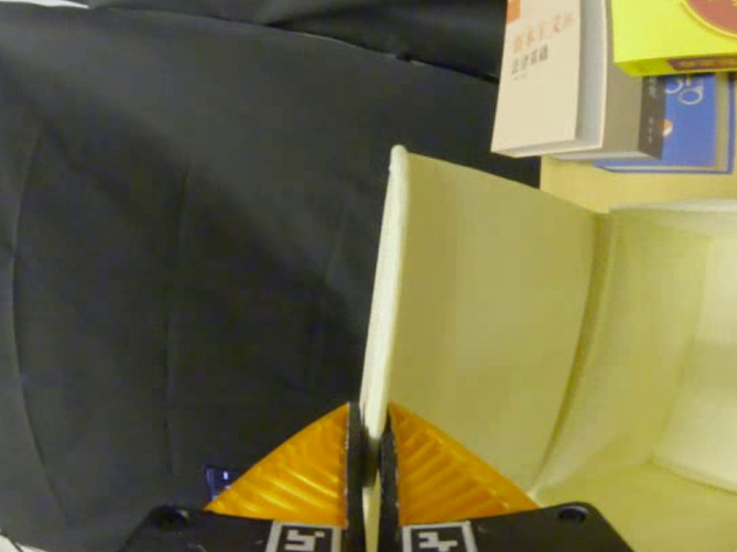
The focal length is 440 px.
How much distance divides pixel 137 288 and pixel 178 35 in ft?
2.091

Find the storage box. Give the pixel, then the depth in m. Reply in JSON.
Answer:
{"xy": [722, 353], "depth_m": 0.280}

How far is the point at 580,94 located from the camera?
366mm

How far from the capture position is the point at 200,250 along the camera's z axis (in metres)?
0.866

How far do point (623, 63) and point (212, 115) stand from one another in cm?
76.2

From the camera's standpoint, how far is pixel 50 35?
26.51 inches

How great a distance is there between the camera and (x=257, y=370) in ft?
3.087

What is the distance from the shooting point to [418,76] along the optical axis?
0.828m

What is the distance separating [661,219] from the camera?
0.248 meters

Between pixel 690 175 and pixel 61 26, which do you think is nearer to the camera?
pixel 690 175

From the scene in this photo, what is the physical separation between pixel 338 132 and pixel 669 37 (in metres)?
0.678

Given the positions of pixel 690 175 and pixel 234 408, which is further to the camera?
pixel 234 408

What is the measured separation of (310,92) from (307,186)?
8.77 inches

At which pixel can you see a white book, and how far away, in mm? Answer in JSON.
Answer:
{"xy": [553, 61], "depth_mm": 403}

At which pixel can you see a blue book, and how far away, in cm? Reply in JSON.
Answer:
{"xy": [695, 122], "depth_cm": 30.1}

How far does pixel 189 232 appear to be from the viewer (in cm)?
85.5

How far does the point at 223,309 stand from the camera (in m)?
0.900

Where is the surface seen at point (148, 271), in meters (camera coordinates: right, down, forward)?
(-0.471, 0.005, 0.858)

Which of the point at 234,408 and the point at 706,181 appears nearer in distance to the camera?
the point at 706,181

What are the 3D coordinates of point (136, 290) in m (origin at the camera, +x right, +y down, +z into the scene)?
(-0.505, 0.054, 0.862)
